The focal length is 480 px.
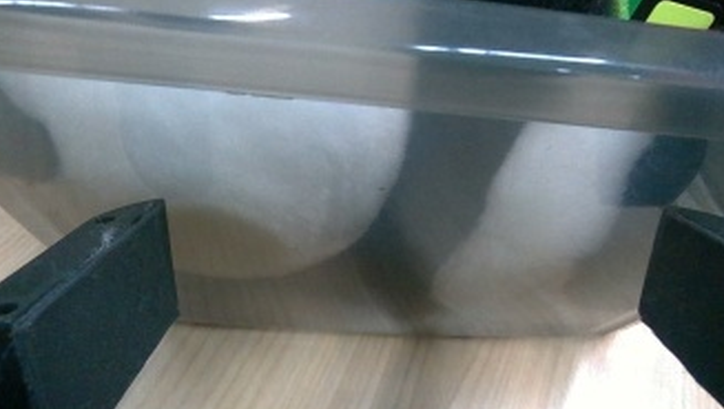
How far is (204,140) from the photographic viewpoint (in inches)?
3.12

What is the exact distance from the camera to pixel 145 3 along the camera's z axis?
0.059 m

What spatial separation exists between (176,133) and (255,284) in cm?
5.7

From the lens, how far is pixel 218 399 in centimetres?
14.8

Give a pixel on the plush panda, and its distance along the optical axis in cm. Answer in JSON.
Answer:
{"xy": [260, 171], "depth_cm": 8.5}

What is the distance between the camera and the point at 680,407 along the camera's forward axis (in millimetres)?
163

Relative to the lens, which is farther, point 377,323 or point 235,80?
point 377,323

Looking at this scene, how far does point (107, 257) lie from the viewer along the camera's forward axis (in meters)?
0.072

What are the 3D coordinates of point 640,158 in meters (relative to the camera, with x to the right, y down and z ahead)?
(0.046, -0.008, 0.079)

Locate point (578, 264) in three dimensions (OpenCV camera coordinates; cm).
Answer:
(5.0, 1.4, 10.9)

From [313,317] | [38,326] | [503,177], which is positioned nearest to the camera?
[38,326]

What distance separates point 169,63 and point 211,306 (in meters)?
0.098

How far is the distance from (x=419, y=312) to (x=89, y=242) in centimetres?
9.6

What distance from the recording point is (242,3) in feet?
0.200

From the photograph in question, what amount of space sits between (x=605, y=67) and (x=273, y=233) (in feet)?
0.220

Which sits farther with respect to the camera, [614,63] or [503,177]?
[503,177]

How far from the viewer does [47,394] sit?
0.199 ft

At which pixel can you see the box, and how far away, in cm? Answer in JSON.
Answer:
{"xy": [359, 60], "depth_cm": 6.1}

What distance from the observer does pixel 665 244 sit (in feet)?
0.277
